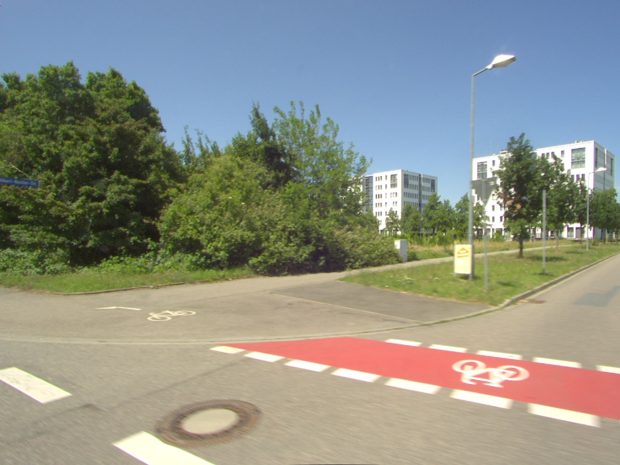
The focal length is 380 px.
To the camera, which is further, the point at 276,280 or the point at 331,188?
the point at 331,188

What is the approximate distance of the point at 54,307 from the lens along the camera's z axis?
8549mm

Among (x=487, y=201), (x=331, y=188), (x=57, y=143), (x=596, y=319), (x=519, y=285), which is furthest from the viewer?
(x=331, y=188)

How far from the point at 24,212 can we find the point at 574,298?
2396 centimetres

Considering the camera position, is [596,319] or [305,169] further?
[305,169]

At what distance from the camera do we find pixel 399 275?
13305 millimetres

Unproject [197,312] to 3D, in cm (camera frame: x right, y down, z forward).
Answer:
(-234, 160, 807)

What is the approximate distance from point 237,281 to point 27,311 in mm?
5691

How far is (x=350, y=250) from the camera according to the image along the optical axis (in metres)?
17.0

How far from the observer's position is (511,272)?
48.2 ft

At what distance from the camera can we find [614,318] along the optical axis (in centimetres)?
715

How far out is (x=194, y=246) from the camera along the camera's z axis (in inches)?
632

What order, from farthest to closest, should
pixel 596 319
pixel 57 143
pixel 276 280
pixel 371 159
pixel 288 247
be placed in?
pixel 371 159 > pixel 57 143 > pixel 288 247 > pixel 276 280 > pixel 596 319

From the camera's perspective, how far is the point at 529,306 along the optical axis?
29.0ft

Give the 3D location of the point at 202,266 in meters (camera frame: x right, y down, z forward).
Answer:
(-4.18, 1.28, 15.13)

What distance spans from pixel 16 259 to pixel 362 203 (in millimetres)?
16525

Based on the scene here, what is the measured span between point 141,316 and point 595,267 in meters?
21.6

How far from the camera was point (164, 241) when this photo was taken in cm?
1631

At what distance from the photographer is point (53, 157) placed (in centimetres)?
1591

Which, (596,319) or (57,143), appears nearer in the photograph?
(596,319)

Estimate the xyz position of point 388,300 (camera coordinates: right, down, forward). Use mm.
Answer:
(2001, 1645, 9481)

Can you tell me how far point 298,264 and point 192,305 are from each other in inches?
292

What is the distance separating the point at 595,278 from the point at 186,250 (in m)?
16.6
